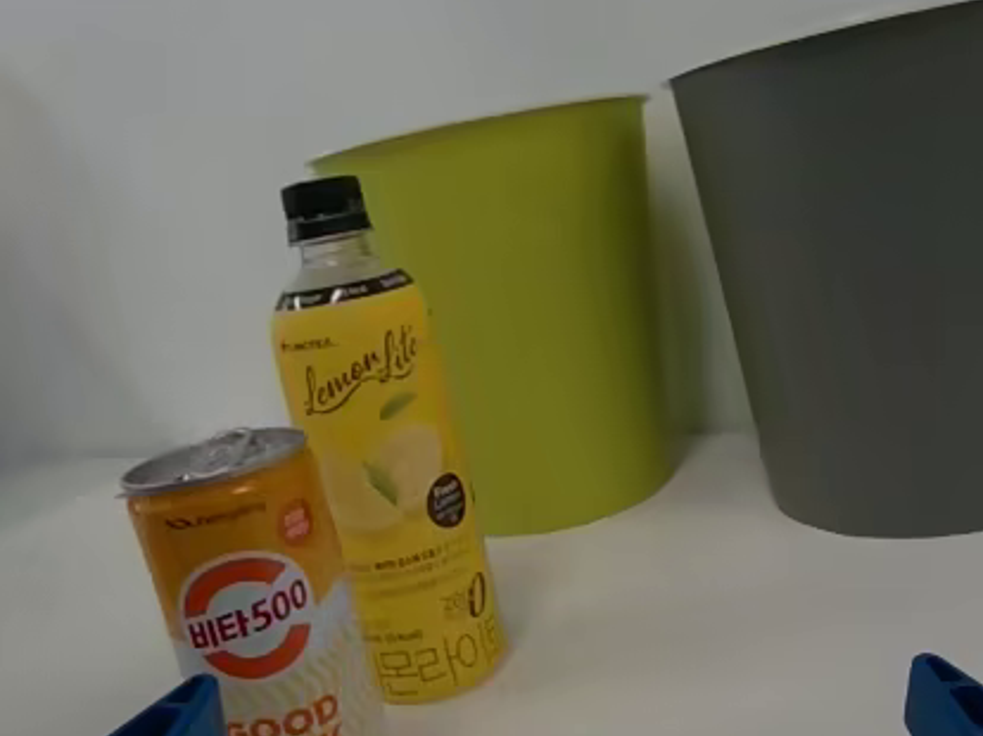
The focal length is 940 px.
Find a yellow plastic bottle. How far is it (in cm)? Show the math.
Location: (383, 454)
Opposite edges: (309, 180), (449, 696)
Apparent size = √((449 − 309)² + (696 − 180)²) = 535 px
Real size ≈ 20.5 cm
Depth = focal length × real size / apparent size = 940 × 20.5 / 535 = 36.0 cm
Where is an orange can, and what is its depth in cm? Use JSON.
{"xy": [278, 670], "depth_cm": 25.4}
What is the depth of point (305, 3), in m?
0.684
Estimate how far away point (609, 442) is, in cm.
52.9
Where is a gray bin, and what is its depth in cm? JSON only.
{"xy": [912, 278], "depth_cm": 39.5}
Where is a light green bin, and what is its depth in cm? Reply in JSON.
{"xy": [533, 314], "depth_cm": 49.2}
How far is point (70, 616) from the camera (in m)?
0.538
